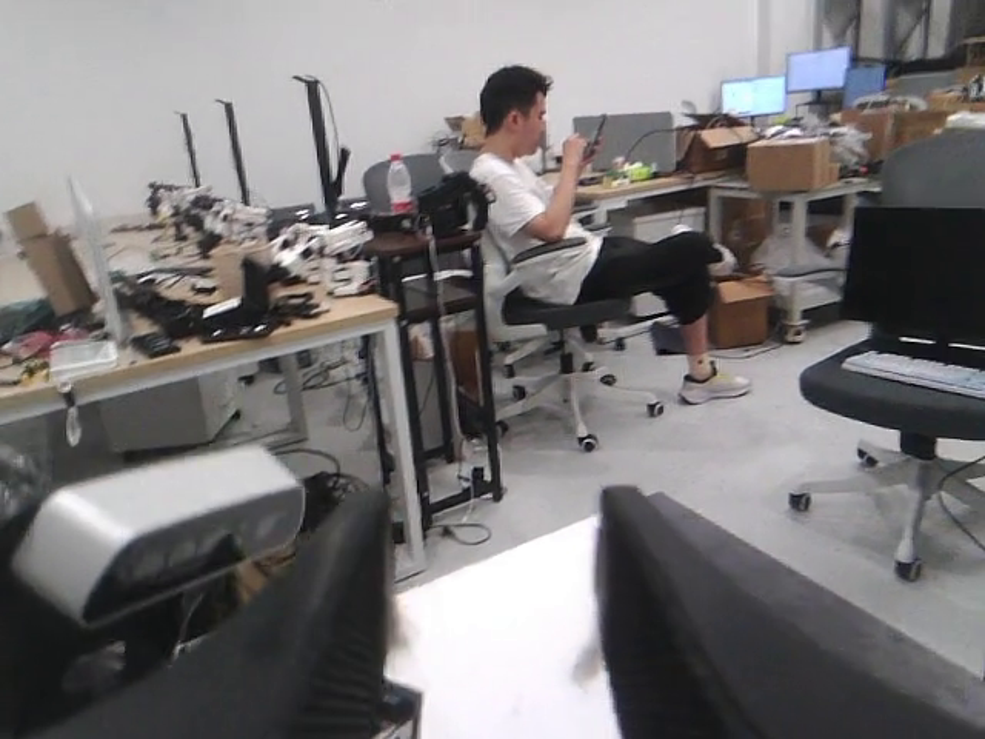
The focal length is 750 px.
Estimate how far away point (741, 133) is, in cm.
362.3
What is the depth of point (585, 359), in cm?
309.5
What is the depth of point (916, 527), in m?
1.908
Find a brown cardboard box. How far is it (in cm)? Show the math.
Position in the image: (741, 311)
Opposite edges: (741, 277), (741, 345)
Apparent size = 345 - 277 = 68 px
Real size ≈ 30.4 cm
Distance = focal length · real size / apparent size = 750 · 30.4 / 68 = 335.3 cm
